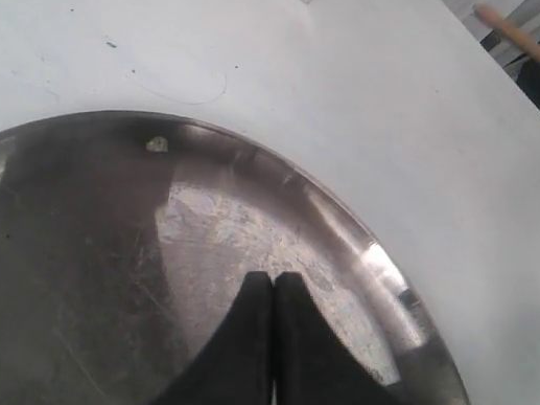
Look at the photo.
Q1. Camera-to-point (414, 81) range (centimetres)?
A1. Depth: 44.9 cm.

Q2. Camera-to-point (112, 244) range (centimetres)?
A2. Depth: 19.2 cm.

Q3. Camera-to-point (103, 65) range (centimetres)?
A3. Depth: 23.5 cm.

Q4. Camera-to-point (297, 104) range (centimetres)?
A4. Depth: 31.7 cm.

Q5. Camera-to-point (38, 135) range (centimetres)?
A5. Depth: 18.6 cm.

Q6. Camera-to-point (388, 339) range (centimetres)?
A6. Depth: 25.6 cm.

Q7. Depth reading at point (383, 256) (centimetres)?
A7. Approximately 28.7 cm.

